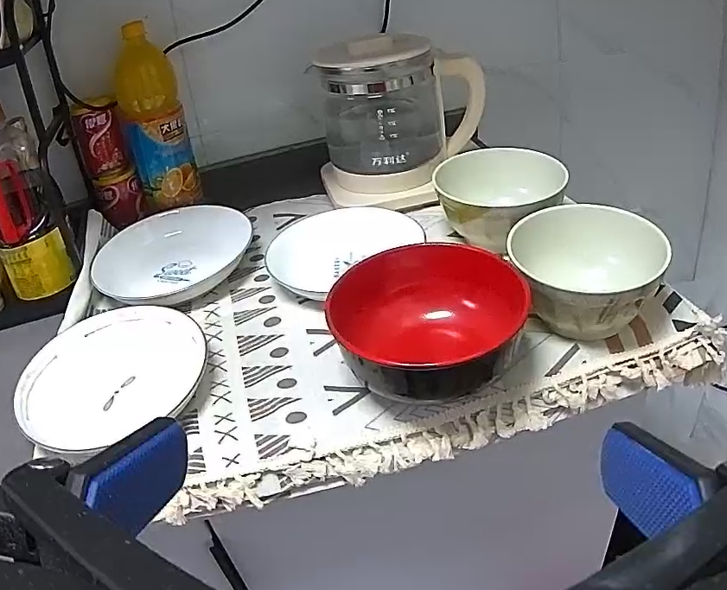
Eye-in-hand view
Estimate the extra distance from the camera to the point at (188, 328) compared with the point at (292, 473). -> 10.6 centimetres
How far does the camera sit from the point at (594, 118)? -> 106.7 centimetres
What's the z-distance of the point at (654, 115) from the camera? -> 110.3 centimetres
